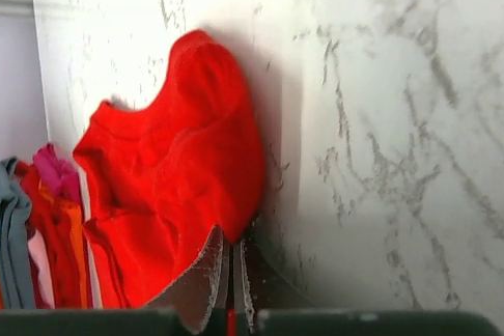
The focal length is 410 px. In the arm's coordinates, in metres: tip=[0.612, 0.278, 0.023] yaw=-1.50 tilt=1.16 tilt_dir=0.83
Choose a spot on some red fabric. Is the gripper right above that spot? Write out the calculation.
Red fabric: at (174, 166)
Where the gripper would land: (246, 231)
Gap right in the image ~ -0.014 m
Gap up in the image ~ 0.025 m
Image right, in the arm's axes = (cos(yaw), sin(yaw)) = (cos(-1.50), sin(-1.50)) = (0.071, -0.997)
Image up, in the arm's axes = (-sin(yaw), cos(yaw)) = (0.997, 0.071)
Move = gap right * image right + gap up * image up = -0.014 * (0.071, -0.997) + 0.025 * (0.997, 0.071) = (0.024, 0.016) m
Goal = tip + move = (0.612, 0.278) + (0.024, 0.016) = (0.636, 0.294) m
Distance to move = sqrt(0.024**2 + 0.016**2) = 0.029 m
Lined up (within 0.02 m)? 0.029 >= 0.02, so no
